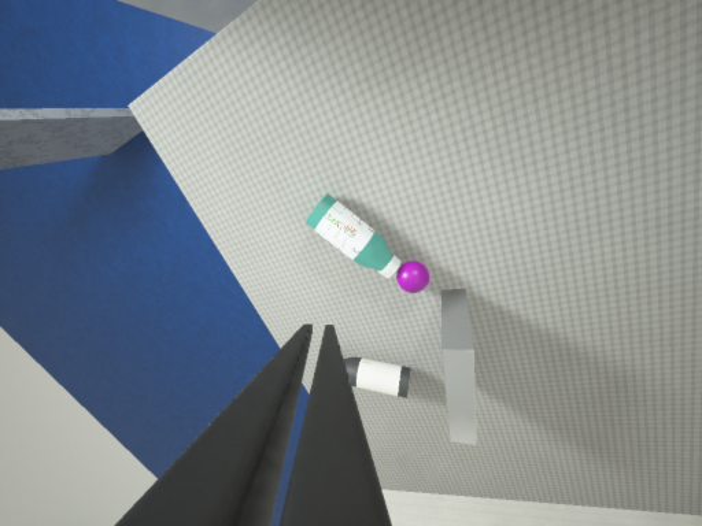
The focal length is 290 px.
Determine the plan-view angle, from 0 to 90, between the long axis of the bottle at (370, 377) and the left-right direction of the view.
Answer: 1 degree.
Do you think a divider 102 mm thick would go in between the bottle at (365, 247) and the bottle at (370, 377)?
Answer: Yes.
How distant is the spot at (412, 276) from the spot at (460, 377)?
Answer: 126 mm.
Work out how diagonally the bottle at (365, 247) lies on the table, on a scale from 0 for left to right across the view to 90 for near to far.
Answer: 36 degrees.
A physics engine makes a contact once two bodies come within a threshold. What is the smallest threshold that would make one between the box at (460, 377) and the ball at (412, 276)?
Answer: 27 mm.
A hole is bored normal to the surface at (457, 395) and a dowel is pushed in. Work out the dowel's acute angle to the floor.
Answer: 90 degrees.
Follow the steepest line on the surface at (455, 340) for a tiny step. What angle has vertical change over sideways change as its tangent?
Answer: 90 degrees.
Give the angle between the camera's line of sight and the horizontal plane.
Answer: 58 degrees.
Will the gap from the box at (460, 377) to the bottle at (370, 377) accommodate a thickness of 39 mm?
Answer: Yes.
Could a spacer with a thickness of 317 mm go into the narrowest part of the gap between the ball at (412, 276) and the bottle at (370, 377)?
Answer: No.
